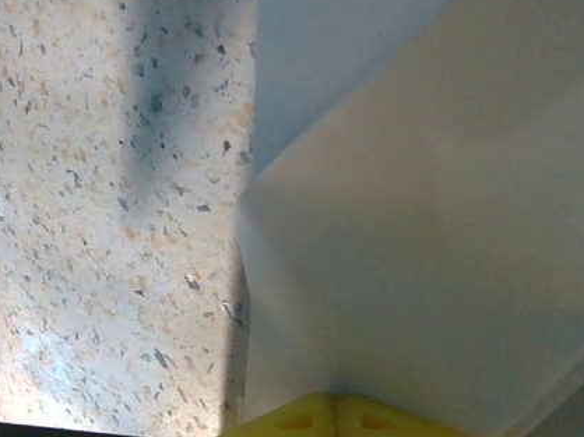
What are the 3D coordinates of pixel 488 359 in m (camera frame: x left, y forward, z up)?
(-0.026, 0.070, -0.018)

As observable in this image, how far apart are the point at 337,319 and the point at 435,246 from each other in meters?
0.02

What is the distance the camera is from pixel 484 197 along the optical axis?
6.3 cm

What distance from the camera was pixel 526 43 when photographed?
5.6cm

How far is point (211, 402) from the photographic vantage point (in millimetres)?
118

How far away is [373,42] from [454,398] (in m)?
0.05

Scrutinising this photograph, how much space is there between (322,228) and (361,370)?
0.02m

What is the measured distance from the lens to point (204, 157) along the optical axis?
9.8 centimetres

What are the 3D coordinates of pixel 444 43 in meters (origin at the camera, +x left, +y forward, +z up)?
(-0.018, 0.062, 0.020)

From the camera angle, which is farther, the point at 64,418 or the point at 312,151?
the point at 64,418

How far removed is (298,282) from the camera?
8.6cm

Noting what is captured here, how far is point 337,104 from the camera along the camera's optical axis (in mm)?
74

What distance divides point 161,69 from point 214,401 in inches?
2.69

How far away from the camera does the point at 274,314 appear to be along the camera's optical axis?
3.68 inches

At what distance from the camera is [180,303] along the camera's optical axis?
0.12m

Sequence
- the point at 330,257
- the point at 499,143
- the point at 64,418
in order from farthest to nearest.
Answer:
the point at 64,418
the point at 330,257
the point at 499,143

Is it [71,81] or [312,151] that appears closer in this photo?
[312,151]

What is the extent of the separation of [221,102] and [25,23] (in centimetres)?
6.1

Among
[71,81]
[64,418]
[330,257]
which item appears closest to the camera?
[330,257]

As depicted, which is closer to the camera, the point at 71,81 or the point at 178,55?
the point at 178,55

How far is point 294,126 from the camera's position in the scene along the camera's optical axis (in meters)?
0.08

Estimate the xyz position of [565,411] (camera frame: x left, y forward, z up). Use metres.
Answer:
(-0.035, 0.067, -0.025)
